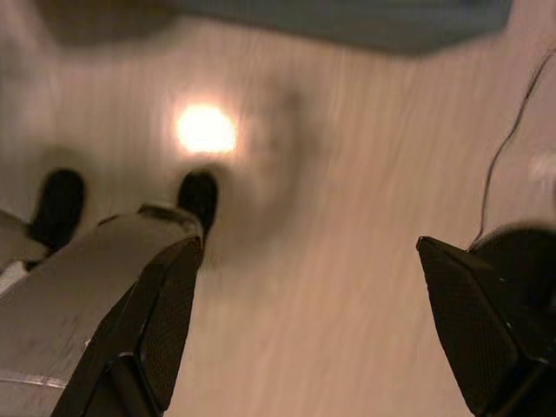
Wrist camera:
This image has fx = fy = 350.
Question: Estimate depth: pixel (243, 334). I need it in millimeters. Answer in a sentence.
Answer: The z-distance from the camera to pixel (243, 334) is 665 millimeters.

Question: At what distance from the camera does pixel (124, 75) appear (millimeters)? Answer in a sentence.
Answer: The estimated depth of pixel (124, 75) from the camera is 567 millimeters.

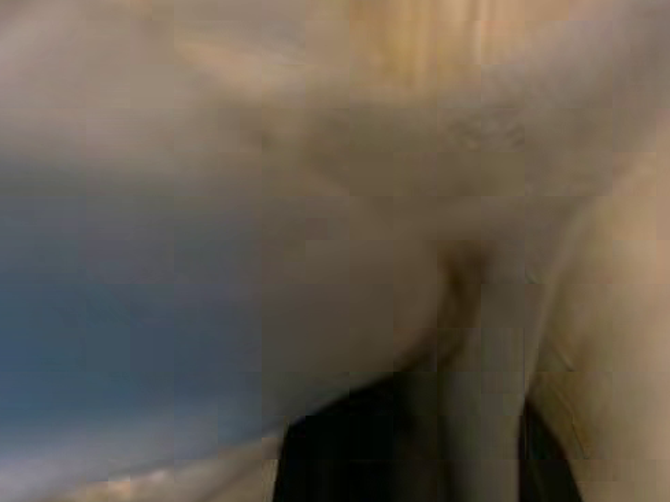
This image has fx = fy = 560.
Question: Estimate depth: pixel (485, 354). I need it in millimeters. Answer in a sentence.
Answer: The z-distance from the camera to pixel (485, 354) is 70 millimeters.

Question: At what distance from the camera does pixel (418, 47) appear (millimeters)? Answer in a sentence.
Answer: The estimated depth of pixel (418, 47) from the camera is 78 millimeters.

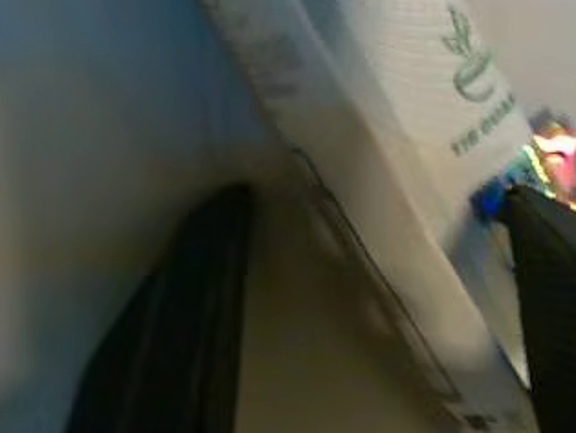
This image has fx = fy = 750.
Question: Estimate depth: pixel (48, 193). I need it in millimeters. Answer in a sentence.
Answer: The z-distance from the camera to pixel (48, 193) is 90 millimeters.

Question: At what distance from the camera does pixel (417, 4) appear (millimeters)? Answer in a sentence.
Answer: The estimated depth of pixel (417, 4) from the camera is 90 millimeters.

